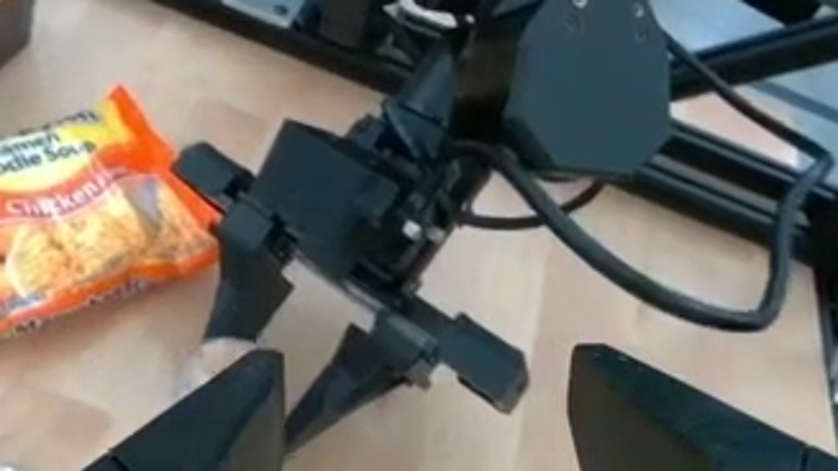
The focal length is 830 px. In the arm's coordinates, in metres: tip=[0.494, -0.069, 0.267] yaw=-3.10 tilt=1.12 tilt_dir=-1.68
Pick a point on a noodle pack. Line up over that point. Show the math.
Noodle pack: pixel (44, 221)
Going straight down, the gripper lands: below the picture
Error right in the picture ~ -0.091 m
Error up in the picture ~ 0.205 m
Picture right, in the arm's axes = (cos(yaw), sin(yaw)) = (cos(-3.10), sin(-3.10)) = (-0.999, -0.042)
Picture up, in the arm's axes = (-sin(yaw), cos(yaw)) = (0.042, -0.999)
Move = error right * picture right + error up * picture up = -0.091 * (-0.999, -0.042) + 0.205 * (0.042, -0.999) = (0.100, -0.201) m
Target = tip + move = (0.494, -0.069) + (0.100, -0.201) = (0.594, -0.270) m
Distance to move = sqrt(0.100**2 + (-0.201)**2) = 0.225 m
Lined up to begin with (within 0.02 m)? 0.225 >= 0.02, so no
